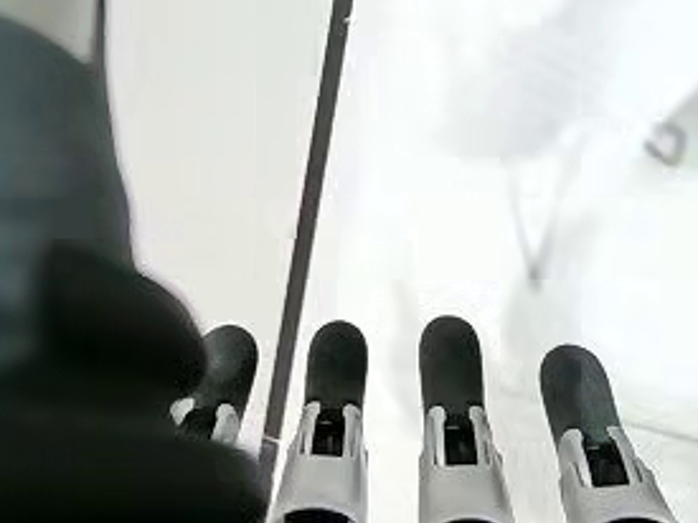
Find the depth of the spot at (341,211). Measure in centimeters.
59.7 cm

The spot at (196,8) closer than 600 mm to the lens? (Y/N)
Y

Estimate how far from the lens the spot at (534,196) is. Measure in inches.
22.4 in

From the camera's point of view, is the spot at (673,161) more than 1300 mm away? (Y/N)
N

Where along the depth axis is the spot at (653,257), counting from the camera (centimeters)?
55.9 cm

